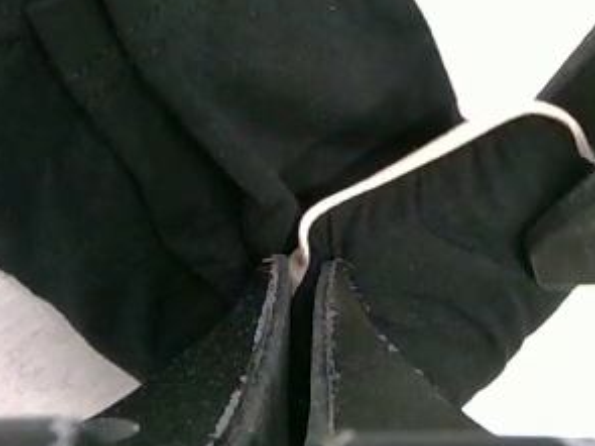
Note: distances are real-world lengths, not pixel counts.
Could you work out the distance between the point at column 440, row 57 and the point at column 420, row 11?
Answer: 1.3 centimetres
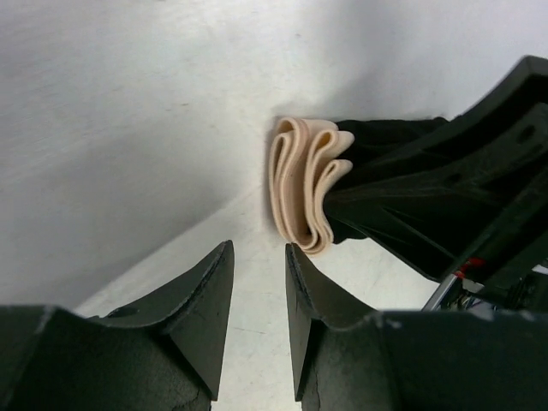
Could you work out the distance between the point at column 28, row 35 and the point at column 44, row 253?
Answer: 7.4 centimetres
